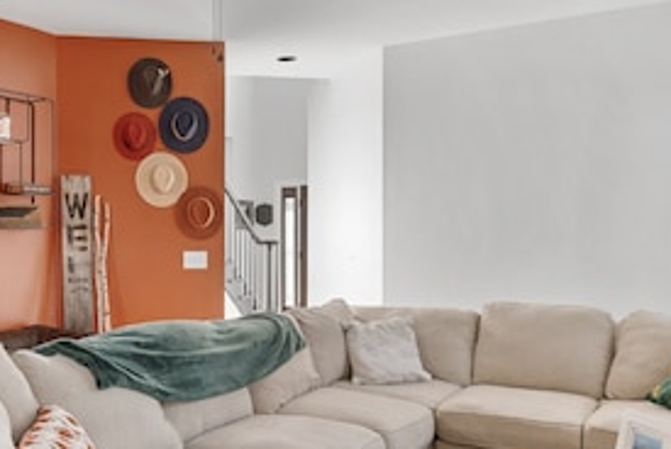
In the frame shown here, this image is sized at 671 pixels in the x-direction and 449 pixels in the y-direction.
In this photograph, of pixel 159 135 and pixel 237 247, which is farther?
pixel 237 247

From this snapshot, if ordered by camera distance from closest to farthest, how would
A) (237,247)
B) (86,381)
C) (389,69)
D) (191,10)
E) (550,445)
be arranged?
(86,381), (550,445), (191,10), (389,69), (237,247)

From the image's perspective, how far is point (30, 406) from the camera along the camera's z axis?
87.1 inches

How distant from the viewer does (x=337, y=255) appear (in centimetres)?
681

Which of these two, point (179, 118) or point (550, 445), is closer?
point (550, 445)

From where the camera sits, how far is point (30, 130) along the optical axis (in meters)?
5.20

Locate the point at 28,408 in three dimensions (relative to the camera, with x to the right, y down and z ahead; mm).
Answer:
(-881, 525, 2193)

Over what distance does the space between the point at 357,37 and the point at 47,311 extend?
2.81 metres

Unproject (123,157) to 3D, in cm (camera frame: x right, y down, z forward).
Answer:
(-147, -46, 555)

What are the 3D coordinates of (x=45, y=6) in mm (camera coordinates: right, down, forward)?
(-1709, -1279, 4742)

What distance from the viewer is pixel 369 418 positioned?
11.6 ft

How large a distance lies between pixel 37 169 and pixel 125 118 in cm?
71

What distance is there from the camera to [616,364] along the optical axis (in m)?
4.36

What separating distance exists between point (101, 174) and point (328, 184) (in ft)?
6.93

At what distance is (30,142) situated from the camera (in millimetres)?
5191

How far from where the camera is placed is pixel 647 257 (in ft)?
17.5

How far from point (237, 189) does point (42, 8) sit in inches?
208

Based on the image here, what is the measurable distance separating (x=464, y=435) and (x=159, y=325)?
1.56 meters

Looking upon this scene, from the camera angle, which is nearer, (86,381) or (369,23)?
(86,381)

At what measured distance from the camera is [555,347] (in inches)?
177

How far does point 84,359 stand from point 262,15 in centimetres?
304

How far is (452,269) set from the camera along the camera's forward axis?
5.91 meters

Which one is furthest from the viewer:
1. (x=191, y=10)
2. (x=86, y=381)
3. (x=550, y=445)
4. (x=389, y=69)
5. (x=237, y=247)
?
(x=237, y=247)
